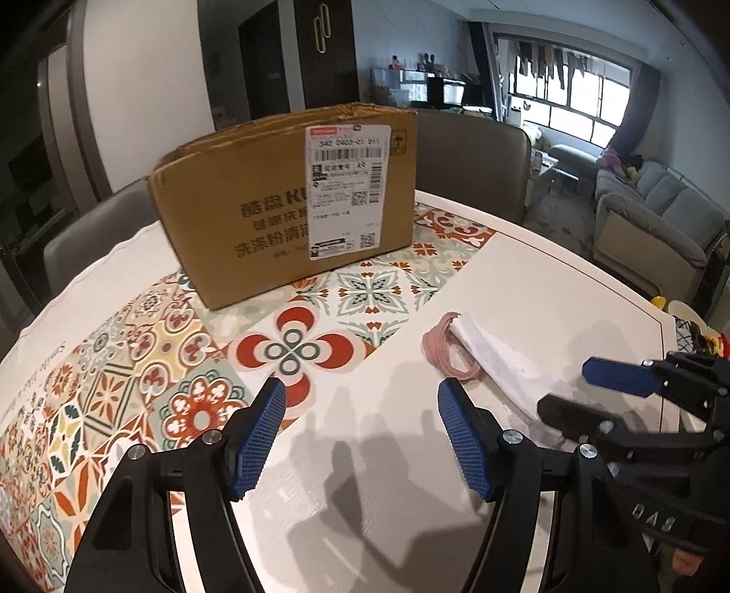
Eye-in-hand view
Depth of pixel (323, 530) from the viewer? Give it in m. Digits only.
0.120
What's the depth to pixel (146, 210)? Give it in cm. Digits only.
46.0
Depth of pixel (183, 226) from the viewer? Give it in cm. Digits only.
18.1
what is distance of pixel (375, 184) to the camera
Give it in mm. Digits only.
231
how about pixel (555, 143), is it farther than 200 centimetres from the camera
yes
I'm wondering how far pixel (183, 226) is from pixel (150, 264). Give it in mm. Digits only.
243
